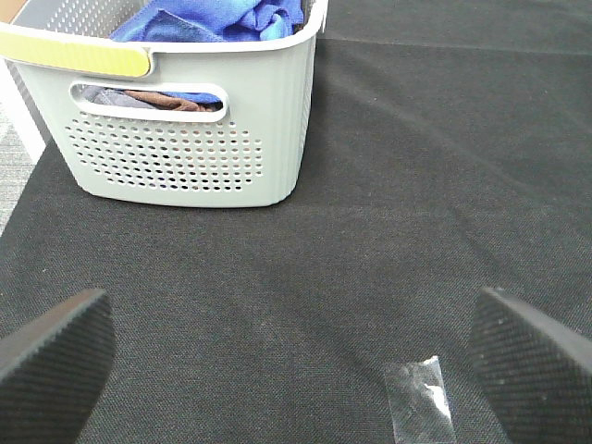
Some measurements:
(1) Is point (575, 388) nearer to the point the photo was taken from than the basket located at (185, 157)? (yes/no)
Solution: Yes.
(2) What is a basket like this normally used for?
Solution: It is used for holding and carrying things such as laundry.
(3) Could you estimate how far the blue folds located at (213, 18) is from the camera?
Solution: I'd estimate 55.1 cm.
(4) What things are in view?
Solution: A basket, cloths, a black surface, clear tape and gripper fingers.
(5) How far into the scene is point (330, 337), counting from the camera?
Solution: Looks like 37.8 cm.
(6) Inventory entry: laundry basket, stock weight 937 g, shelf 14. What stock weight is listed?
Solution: 937 g
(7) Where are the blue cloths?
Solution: In the light grey basket.
